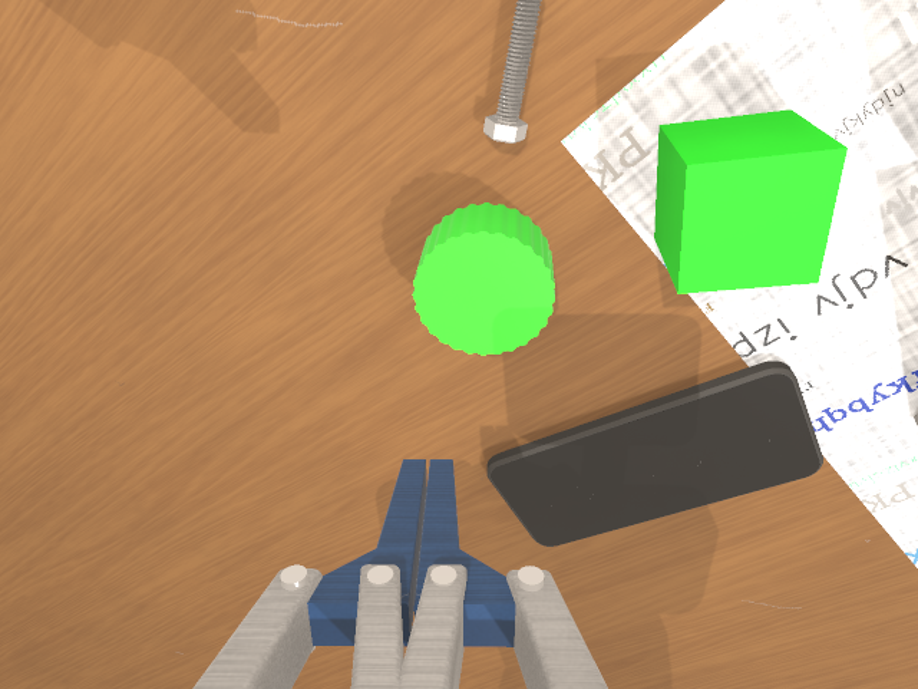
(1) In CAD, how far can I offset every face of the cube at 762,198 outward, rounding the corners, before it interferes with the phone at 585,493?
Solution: Approx. 6.0 cm.
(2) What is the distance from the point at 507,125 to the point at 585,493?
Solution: Approx. 18.2 cm.
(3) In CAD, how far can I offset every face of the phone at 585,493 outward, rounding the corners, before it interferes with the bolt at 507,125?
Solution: Approx. 13.1 cm.
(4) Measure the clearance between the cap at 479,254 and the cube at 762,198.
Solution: Approx. 3.9 cm.
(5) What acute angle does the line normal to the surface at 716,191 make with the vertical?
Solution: Approx. 0°.
